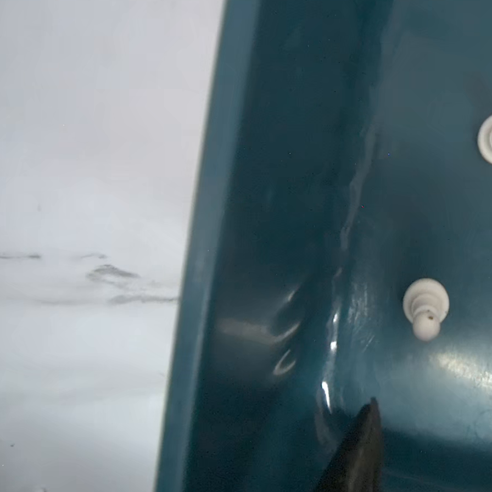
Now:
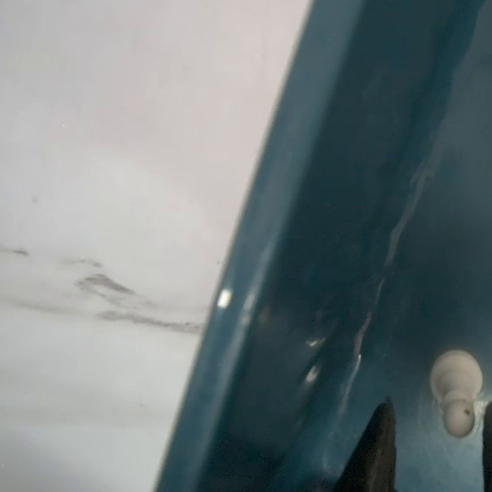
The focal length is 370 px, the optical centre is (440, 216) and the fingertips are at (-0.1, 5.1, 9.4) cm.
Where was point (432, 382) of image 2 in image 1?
[405, 306]
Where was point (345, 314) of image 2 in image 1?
[315, 266]
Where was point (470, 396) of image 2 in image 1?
[438, 311]
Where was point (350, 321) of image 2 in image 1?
[321, 271]
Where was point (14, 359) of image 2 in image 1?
[44, 351]
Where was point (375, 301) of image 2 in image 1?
[344, 249]
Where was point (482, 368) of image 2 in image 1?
[447, 290]
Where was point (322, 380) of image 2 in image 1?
[307, 323]
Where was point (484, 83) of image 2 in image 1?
[411, 42]
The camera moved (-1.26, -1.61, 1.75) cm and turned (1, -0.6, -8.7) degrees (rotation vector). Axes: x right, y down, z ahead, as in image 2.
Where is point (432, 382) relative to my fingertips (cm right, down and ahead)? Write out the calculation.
In image 1: (405, 306)
Lens distortion: small
Without the rotation = (405, 306) rotated by (-1, 0.6, 8.7) degrees = (395, 307)
Disparity in y = 307 − 382 = -75 px
Pixels from centre = 307 − 216 = 91 px
Depth = (focal length × move down − pixels from centre × move ahead) ÷ disparity = (370 × (-1.61) − 91 × 1.75) ÷ (-75) = (-595.7 − 159.25) ÷ (-75) = -754.95 ÷ (-75) = 10.1 cm
Right of the camera ≈ -0.2 cm
Down from the camera ≈ 4.3 cm
Offset = (right, down, depth) − fingertips = (-0.2, 4.3, 10.1) − (-0.1, 5.1, 9.4) = (-0.1, -0.8, 0.7) cm
Would closing now pinch that exact spot? maybe
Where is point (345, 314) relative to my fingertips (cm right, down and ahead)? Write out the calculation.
In image 1: (315, 266)
Lens distortion: small
Without the rotation = (315, 266) rotated by (-1, 0.6, 8.7) degrees = (312, 253)
Disparity in y = 253 − 314 = -61 px
Pixels from centre = 253 − 216 = 37 px
Depth = (focal length × move down − pixels from centre × move ahead) ÷ disparity = (370 × (-1.61) − 37 × 1.75) ÷ (-61) = (-595.7 − 64.75) ÷ (-61) = -660.45 ÷ (-61) = 10.8 cm
Right of the camera ≈ -2.8 cm
Down from the camera ≈ 2.7 cm
Offset = (right, down, depth) − fingertips = (-2.8, 2.7, 10.8) − (-0.1, 5.1, 9.4) = (-2.7, -2.4, 1.4) cm
Would closing now pinch that exact spot? no
